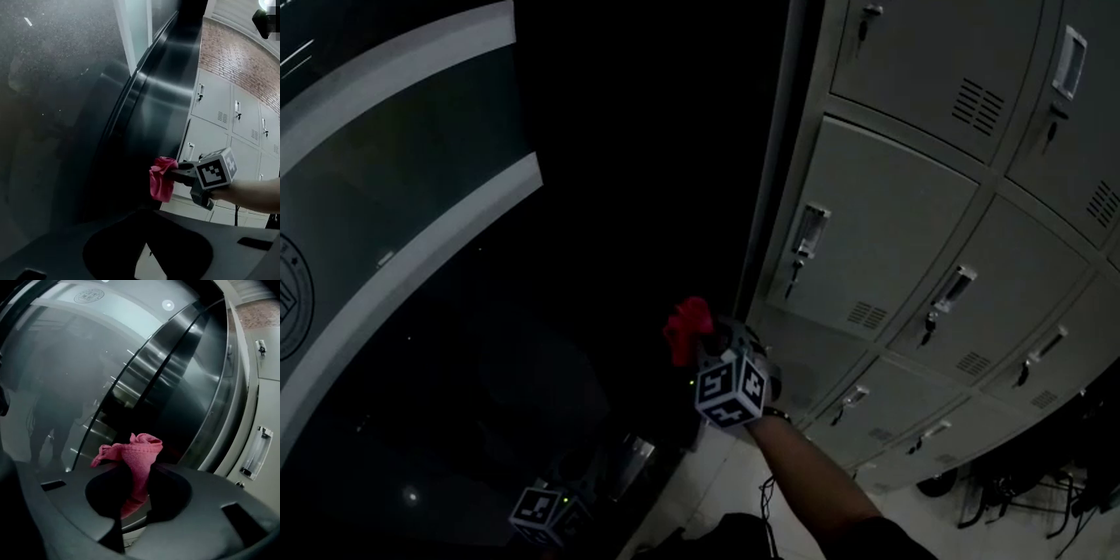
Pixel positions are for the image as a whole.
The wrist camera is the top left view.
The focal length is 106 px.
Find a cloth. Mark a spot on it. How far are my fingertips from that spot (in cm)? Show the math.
Where the fingertips would meet: at (153, 200), depth ≈ 11.0 cm
Cloth: at (162, 178), depth ≈ 30.7 cm
Forward = object depth − fingertip depth = 30.7 − 11.0 = 19.7 cm
Right of the fingertips ≈ 4.0 cm
Down from the fingertips ≈ 2.8 cm
Distance = √(forward² + right² + down²) = √(19.7² + 4.0² + 2.8²) = 20.3 cm
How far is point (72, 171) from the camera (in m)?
0.193
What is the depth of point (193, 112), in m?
0.572
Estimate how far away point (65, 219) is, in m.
0.188
